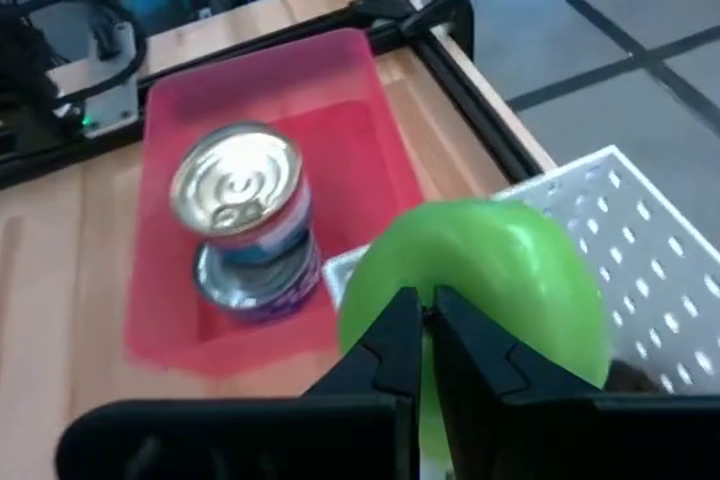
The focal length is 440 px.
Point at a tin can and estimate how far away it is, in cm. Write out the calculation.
Pixel: (239, 191)
Opposite edges: (191, 149), (305, 233)
Size in the image = √((305 − 191)² + (233 − 149)²) = 142 px
Actual size ≈ 9.5 cm
Distance from the camera = focal length × actual size ÷ size in the image = 440 × 9.5 ÷ 142 = 29.4 cm
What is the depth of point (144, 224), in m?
0.286
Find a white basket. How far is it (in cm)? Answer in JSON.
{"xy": [702, 332], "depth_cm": 18.3}
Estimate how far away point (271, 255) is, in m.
0.283
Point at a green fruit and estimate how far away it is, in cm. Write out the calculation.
Pixel: (484, 247)
Opposite edges: (356, 266), (599, 299)
Size in the image = √((599 − 356)² + (299 − 266)²) = 245 px
Actual size ≈ 6.7 cm
Distance from the camera = focal length × actual size ÷ size in the image = 440 × 6.7 ÷ 245 = 12.0 cm
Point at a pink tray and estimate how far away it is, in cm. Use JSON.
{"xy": [302, 86], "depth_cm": 40.4}
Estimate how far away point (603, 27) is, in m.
1.770
